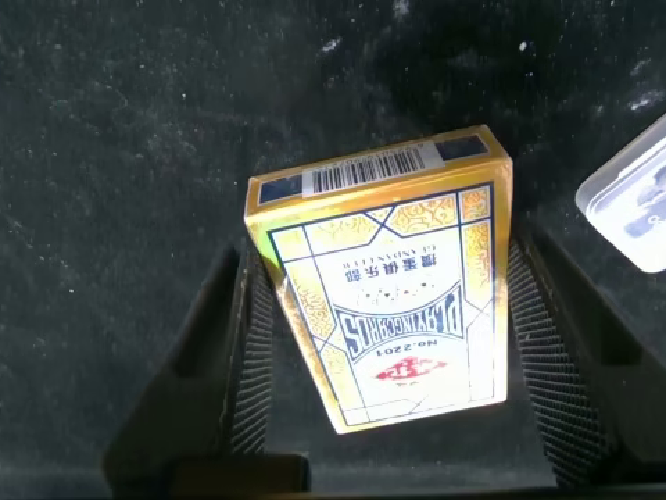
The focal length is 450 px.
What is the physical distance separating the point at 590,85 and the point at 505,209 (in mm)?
35

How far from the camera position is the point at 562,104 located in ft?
0.345

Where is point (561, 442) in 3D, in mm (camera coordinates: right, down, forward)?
(45, 38, 86)

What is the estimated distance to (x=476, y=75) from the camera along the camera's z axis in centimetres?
10.0

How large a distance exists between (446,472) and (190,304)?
160 millimetres

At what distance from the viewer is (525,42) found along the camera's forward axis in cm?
9.6

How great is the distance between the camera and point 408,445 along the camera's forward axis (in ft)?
0.658

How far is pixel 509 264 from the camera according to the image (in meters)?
0.116

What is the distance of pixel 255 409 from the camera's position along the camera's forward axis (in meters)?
0.095

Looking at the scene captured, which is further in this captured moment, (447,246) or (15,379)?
(15,379)

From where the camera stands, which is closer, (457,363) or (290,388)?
(457,363)

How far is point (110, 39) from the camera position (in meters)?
0.089

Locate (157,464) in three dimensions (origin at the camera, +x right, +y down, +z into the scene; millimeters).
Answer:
(-27, 33, 69)

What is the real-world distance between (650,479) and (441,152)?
72mm

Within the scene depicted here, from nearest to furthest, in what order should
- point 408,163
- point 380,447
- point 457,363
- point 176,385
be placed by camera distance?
point 176,385 → point 408,163 → point 457,363 → point 380,447

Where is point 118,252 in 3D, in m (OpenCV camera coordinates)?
(-0.057, 0.001, 0.122)

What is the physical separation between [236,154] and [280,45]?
2.7cm

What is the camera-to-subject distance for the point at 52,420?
16.8 centimetres

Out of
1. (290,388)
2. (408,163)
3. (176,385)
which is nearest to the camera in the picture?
(176,385)

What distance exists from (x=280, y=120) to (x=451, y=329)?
0.074 metres

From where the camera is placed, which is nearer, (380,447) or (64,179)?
(64,179)

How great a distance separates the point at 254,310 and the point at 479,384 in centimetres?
8.3

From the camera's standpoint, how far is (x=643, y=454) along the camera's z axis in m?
0.065
